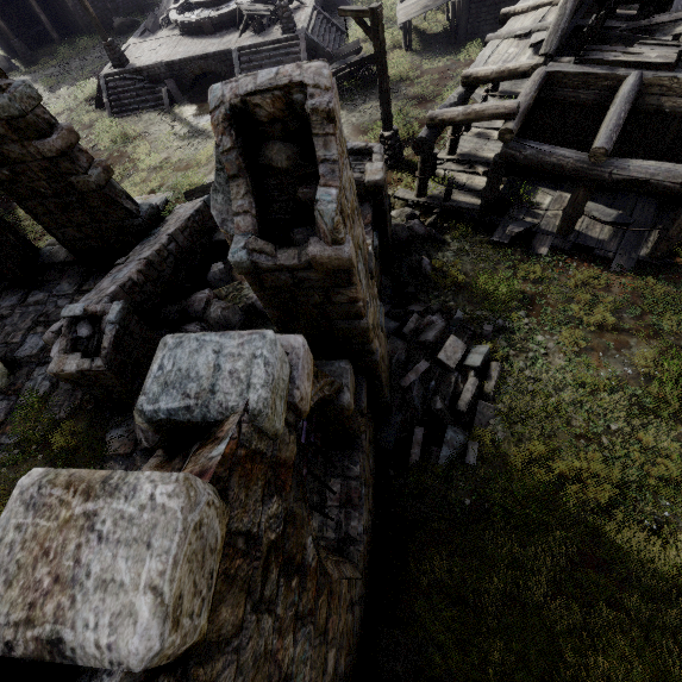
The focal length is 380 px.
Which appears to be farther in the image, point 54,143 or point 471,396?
point 54,143

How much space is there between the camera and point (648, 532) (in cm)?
603

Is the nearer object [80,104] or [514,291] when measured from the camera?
[514,291]

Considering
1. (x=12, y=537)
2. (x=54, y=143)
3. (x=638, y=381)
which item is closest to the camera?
(x=12, y=537)

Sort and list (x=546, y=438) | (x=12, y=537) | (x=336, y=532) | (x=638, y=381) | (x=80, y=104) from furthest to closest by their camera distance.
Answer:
(x=80, y=104)
(x=638, y=381)
(x=546, y=438)
(x=336, y=532)
(x=12, y=537)

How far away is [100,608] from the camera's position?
1.37 meters

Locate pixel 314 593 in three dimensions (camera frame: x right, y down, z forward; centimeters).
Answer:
(-22, 216, 327)

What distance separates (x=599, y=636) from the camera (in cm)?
447

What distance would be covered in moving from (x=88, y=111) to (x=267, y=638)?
3003 cm

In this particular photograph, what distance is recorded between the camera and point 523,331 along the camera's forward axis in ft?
29.4

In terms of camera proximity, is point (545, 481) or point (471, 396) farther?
point (471, 396)

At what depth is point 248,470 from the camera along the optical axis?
7.32 feet

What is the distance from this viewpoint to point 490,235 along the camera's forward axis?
37.6 feet

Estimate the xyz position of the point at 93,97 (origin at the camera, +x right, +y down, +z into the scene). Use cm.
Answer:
(-1538, -1522, 2437)

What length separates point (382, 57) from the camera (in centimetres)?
1174

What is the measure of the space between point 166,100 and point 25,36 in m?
23.4

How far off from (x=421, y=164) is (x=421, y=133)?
43.5 inches

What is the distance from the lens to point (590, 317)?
8.91 m

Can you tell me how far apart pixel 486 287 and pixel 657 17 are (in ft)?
28.0

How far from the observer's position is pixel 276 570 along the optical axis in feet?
8.30

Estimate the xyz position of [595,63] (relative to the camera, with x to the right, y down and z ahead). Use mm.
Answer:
(6482, -7045, 9443)

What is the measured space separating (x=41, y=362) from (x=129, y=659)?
37.2ft

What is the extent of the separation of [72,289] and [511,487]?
12736mm
